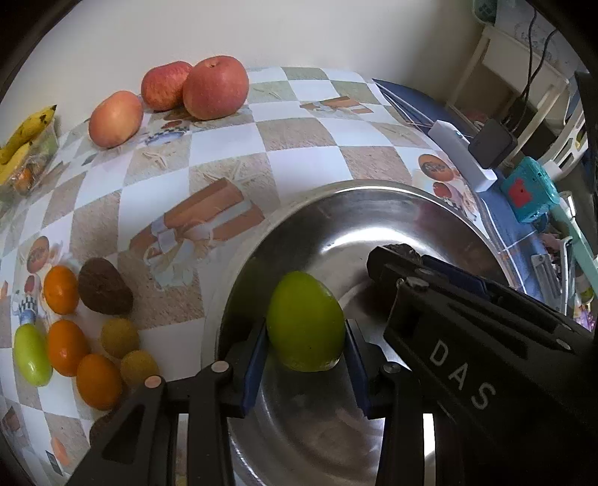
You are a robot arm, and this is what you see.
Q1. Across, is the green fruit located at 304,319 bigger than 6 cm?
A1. no

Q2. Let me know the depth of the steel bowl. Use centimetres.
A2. around 10.9 cm

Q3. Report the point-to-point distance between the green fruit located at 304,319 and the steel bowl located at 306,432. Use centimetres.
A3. around 7.5 cm

